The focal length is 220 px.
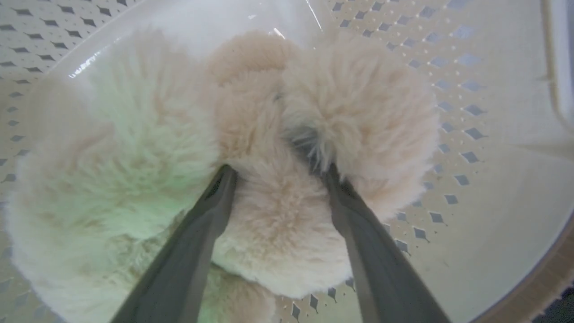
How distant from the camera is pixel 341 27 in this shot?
0.557 ft

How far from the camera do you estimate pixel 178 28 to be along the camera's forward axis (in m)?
0.172

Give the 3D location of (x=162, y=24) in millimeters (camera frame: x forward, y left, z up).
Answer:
(168, 95, 103)

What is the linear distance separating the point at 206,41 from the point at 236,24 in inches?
1.11

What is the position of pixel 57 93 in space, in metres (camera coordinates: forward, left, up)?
(0.167, 0.180, 0.050)

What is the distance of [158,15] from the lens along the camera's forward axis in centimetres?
16.5

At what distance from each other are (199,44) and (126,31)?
0.055 m

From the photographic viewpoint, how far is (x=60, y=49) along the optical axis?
0.492 ft

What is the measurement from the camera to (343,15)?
0.166 meters

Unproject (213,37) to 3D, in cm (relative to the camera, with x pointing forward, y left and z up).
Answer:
(17.8, 5.7, 9.6)

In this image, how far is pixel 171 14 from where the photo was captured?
0.168m

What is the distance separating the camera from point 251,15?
0.575 feet

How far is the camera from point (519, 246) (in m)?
0.091

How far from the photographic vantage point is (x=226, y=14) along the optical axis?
0.569 feet
